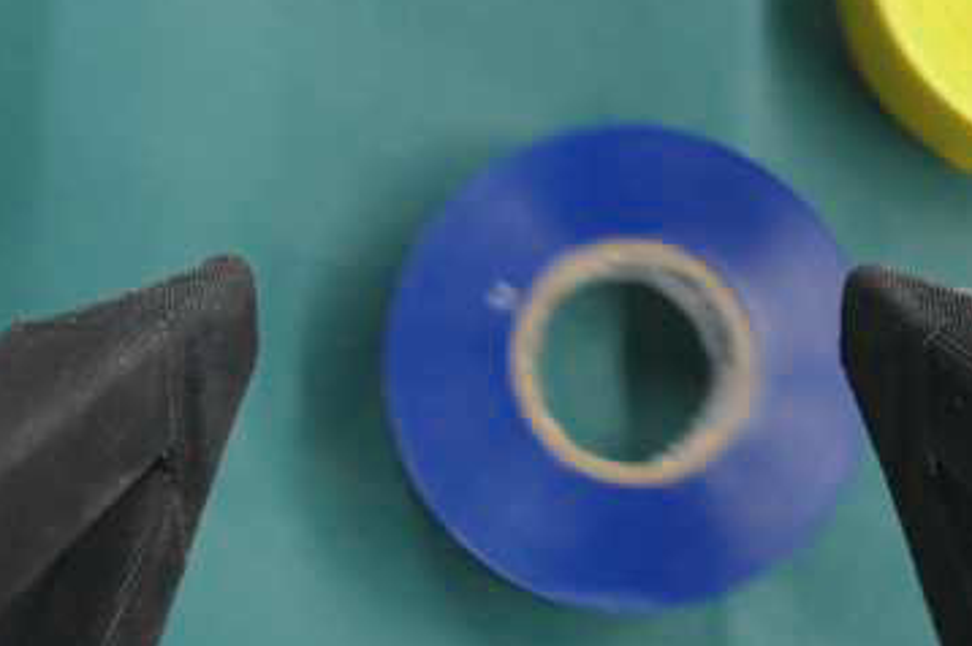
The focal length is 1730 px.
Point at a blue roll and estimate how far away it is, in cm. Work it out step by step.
Position in the image: (650, 204)
Edges: (597, 130), (639, 608)
Size in the image = √((639 − 597)² + (608 − 130)²) = 480 px
True size ≈ 7.2 cm
Distance = focal length × true size / size in the image = 1730 × 7.2 / 480 = 25.9 cm
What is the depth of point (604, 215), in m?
0.265
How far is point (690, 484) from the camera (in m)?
0.257
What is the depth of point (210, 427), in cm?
15.2
